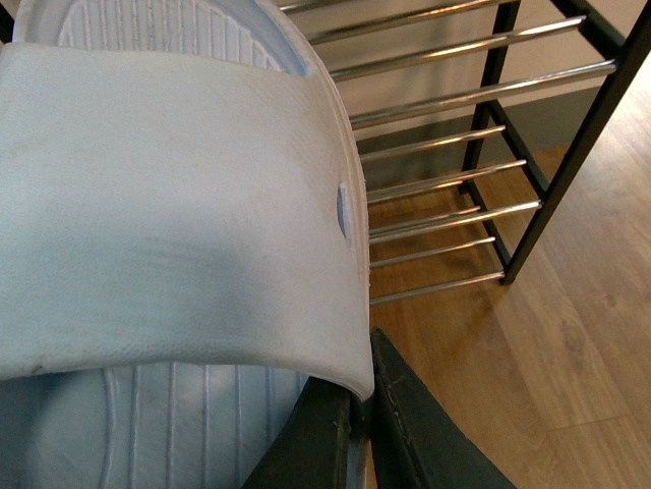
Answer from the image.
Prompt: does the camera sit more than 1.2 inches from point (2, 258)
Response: yep

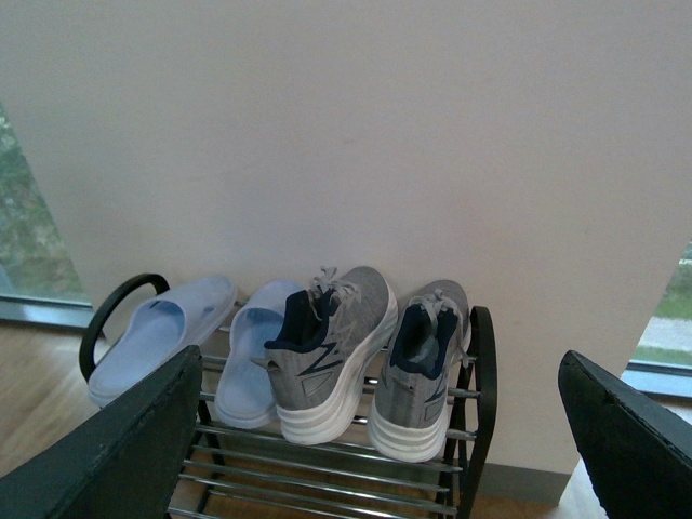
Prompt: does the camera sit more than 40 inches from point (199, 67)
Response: nope

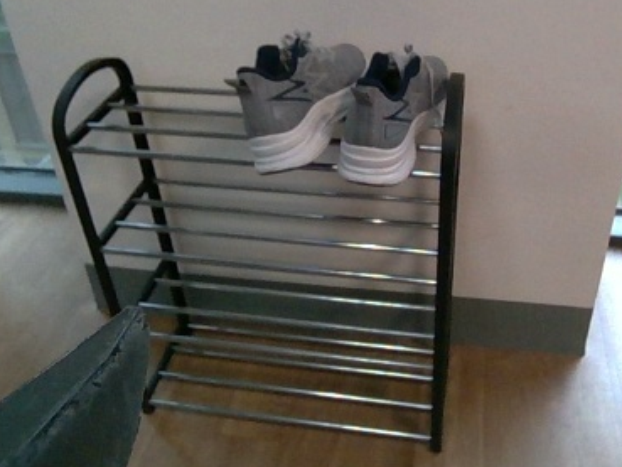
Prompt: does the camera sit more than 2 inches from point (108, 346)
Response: yep

